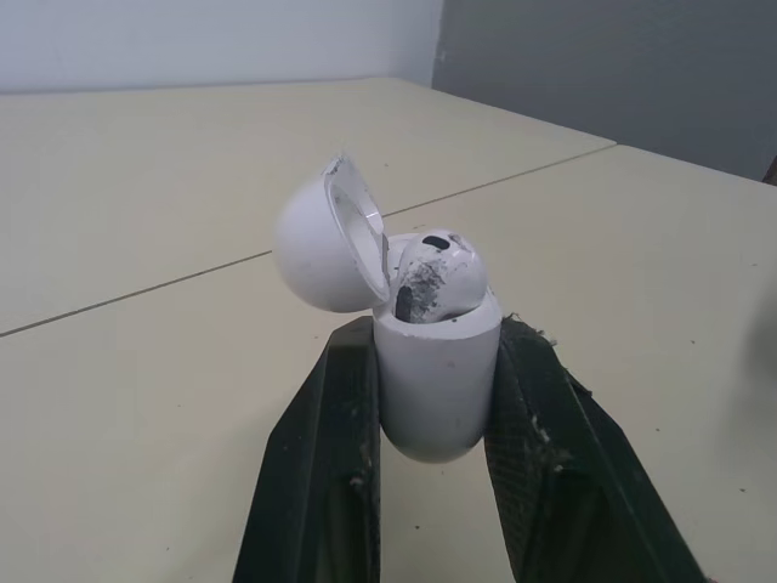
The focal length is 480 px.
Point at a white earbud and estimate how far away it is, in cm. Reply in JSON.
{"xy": [441, 282], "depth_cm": 7.0}
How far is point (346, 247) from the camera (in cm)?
6.6
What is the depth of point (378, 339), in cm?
7.4
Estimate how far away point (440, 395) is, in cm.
7.3
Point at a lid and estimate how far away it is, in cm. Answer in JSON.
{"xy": [330, 249], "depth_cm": 6.6}
